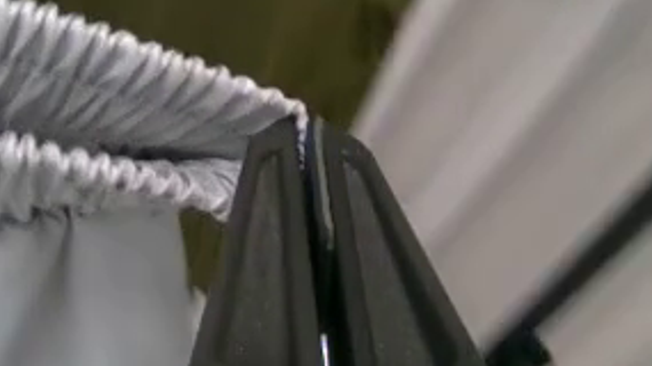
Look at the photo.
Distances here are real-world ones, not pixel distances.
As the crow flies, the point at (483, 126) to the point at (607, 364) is 49.6 centimeters.
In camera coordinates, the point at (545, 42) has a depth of 105.0 centimeters.
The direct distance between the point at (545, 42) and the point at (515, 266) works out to 39.3 centimeters.
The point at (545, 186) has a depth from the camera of 117.2 centimeters.
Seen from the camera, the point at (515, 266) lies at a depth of 126.5 centimeters.
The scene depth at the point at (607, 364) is 132.8 centimeters.
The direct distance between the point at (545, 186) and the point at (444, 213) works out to 16.3 centimeters.
